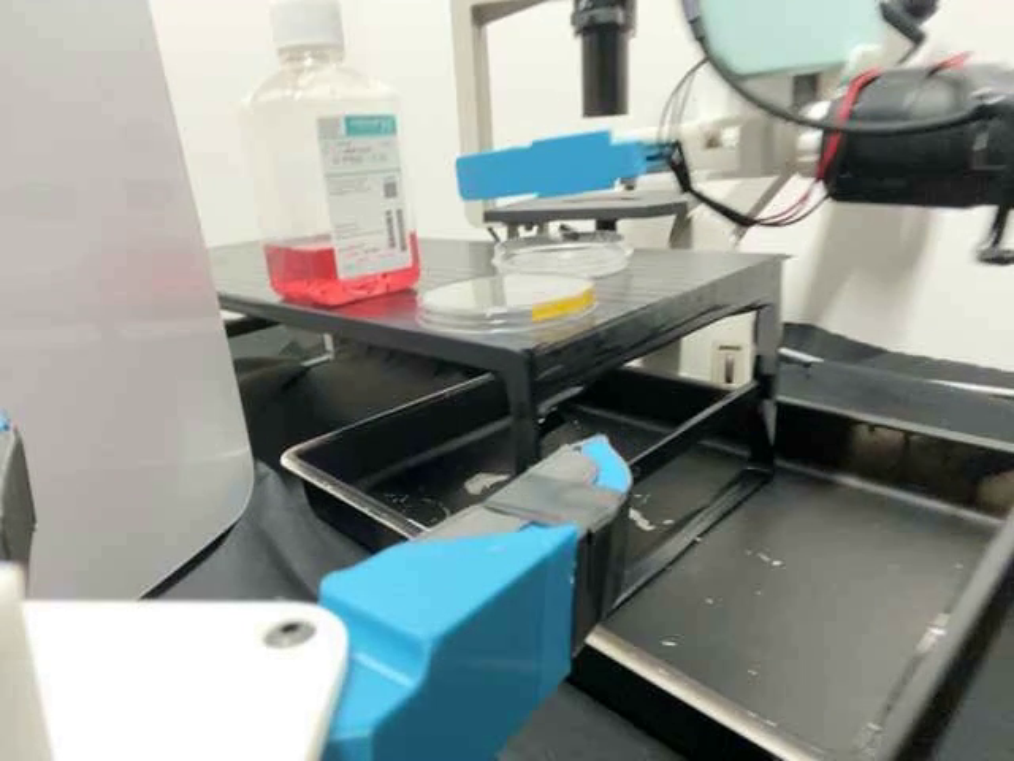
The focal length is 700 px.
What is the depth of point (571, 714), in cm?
30.9
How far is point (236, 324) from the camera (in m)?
0.803
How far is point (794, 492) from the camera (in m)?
0.474
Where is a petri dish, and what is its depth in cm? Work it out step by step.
Pixel: (512, 300)
Opposite edges: (420, 305), (594, 298)
Apparent size = sqrt((594 - 420)^2 + (305 - 298)^2) = 174 px
True size ≈ 8.4 cm
Depth = focal length * true size / apparent size = 700 * 8.4 / 174 = 33.8 cm
